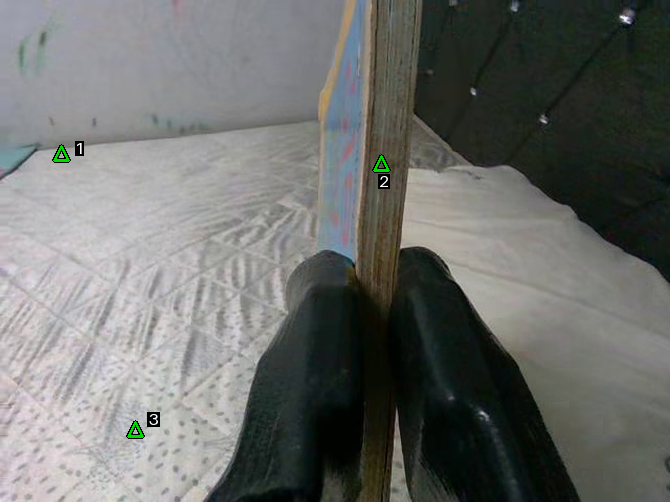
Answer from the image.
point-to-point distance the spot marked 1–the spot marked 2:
1517 mm
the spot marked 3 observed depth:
500 mm
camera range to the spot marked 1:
1303 mm
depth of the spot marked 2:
81 mm
